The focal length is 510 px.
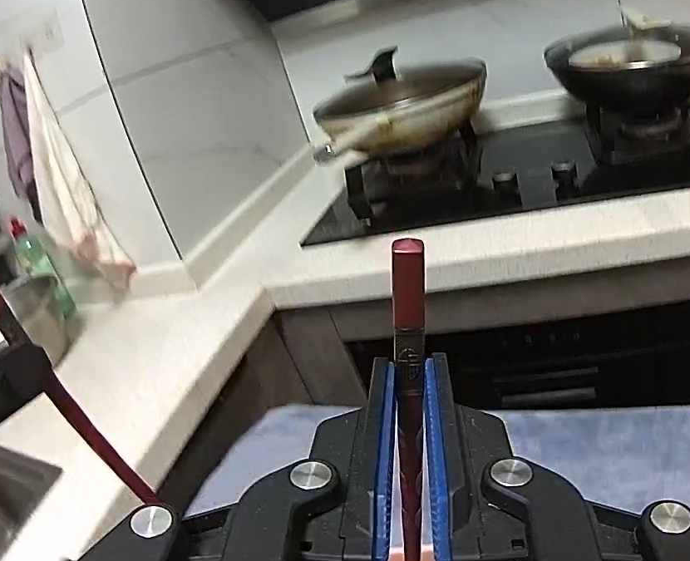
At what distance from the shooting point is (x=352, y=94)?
2.869 ft

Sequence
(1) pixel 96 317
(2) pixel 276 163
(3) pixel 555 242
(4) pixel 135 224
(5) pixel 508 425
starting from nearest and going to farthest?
(5) pixel 508 425, (3) pixel 555 242, (4) pixel 135 224, (1) pixel 96 317, (2) pixel 276 163

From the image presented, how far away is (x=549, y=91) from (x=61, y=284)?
3.649 feet

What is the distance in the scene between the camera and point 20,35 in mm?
679

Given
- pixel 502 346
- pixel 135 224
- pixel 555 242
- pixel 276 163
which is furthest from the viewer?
pixel 276 163

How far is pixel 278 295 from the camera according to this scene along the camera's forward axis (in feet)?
2.53

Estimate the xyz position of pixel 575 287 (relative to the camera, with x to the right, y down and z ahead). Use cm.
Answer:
(30.1, 1.3, 62.9)

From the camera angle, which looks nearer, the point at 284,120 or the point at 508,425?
the point at 508,425

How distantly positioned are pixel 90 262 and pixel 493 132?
0.85 m

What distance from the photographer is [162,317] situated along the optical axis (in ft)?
2.59

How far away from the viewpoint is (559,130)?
3.069ft

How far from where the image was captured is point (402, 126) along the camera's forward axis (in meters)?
0.79

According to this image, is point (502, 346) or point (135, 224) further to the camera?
point (135, 224)

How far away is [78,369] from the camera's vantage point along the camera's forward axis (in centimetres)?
73.0

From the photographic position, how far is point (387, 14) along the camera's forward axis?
1.05 meters

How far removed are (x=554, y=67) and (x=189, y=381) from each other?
74.4 cm

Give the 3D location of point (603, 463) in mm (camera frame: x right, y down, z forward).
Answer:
(208, 156, 369)

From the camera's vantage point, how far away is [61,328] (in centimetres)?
78.1

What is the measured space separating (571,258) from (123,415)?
0.59 meters

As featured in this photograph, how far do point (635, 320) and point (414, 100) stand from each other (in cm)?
47.6

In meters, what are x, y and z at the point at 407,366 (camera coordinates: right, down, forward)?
(0.014, 0.019, 0.113)

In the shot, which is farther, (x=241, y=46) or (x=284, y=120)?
(x=284, y=120)

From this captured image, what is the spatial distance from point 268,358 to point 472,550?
72.3 cm
